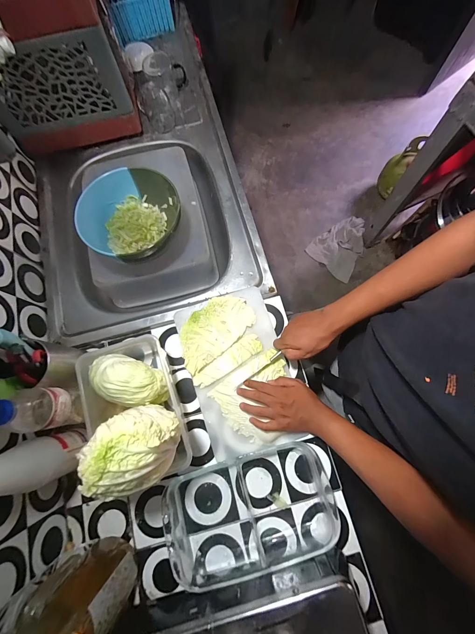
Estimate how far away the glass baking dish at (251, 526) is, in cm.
47.5
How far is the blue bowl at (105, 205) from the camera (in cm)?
55.0
